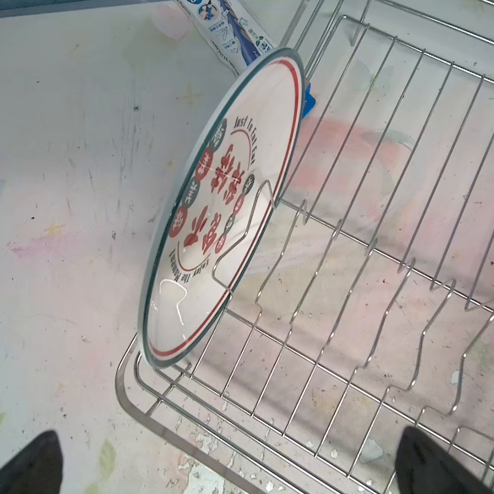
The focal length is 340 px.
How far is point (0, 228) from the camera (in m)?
0.364
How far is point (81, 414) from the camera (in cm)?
32.7
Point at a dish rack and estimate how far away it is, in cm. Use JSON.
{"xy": [418, 299], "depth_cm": 32.1}
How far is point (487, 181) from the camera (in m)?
0.335
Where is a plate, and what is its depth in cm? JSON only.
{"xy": [235, 168], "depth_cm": 21.5}
